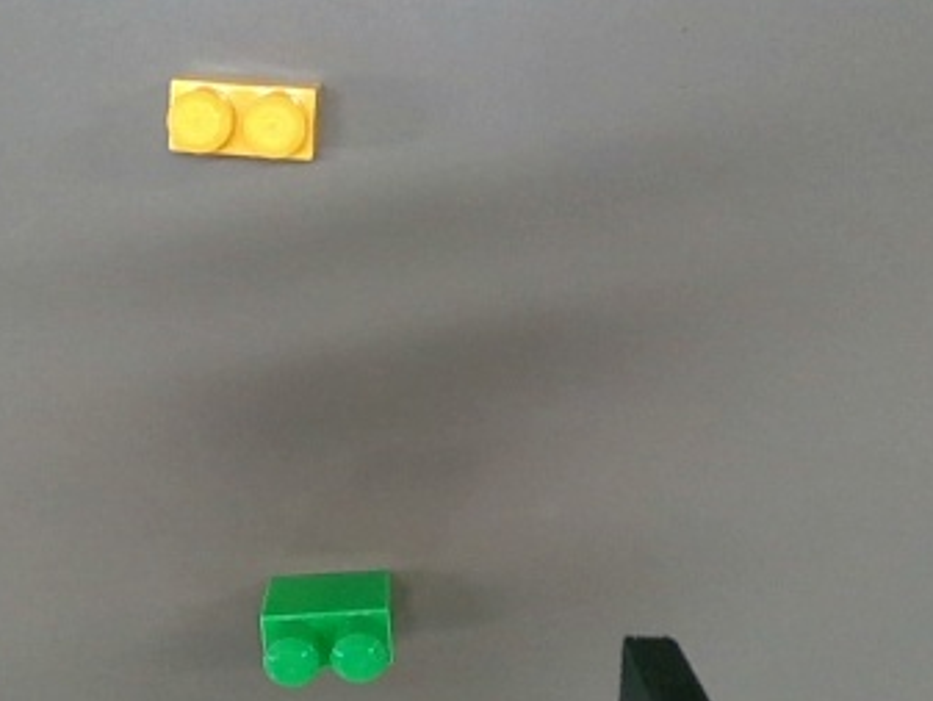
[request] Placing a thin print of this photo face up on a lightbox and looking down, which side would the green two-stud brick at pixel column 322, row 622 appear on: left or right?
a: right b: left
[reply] b: left
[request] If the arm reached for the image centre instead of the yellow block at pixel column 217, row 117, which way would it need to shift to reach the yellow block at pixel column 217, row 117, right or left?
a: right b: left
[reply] b: left
